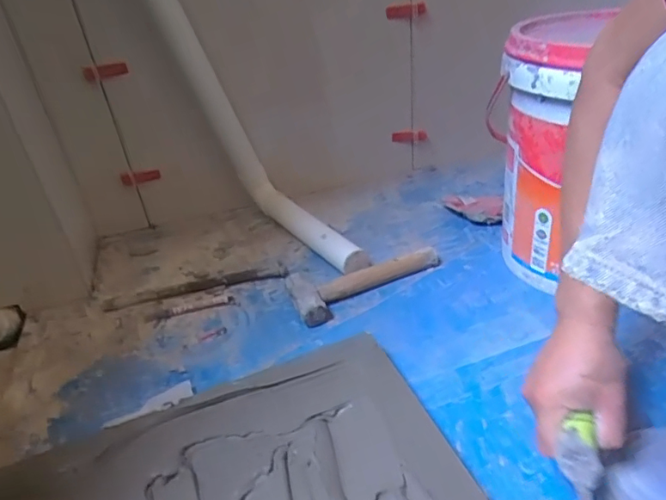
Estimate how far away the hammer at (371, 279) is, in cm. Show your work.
Edges: (290, 293), (440, 263)
Actual size across the line of sight ≈ 24.1 cm
Size in the image = √((440 - 290)² + (293 - 263)²) = 153 px
Focal length ≈ 500 px
Distance from the camera = focal length · actual size / size in the image = 500 · 24.1 / 153 = 78.8 cm
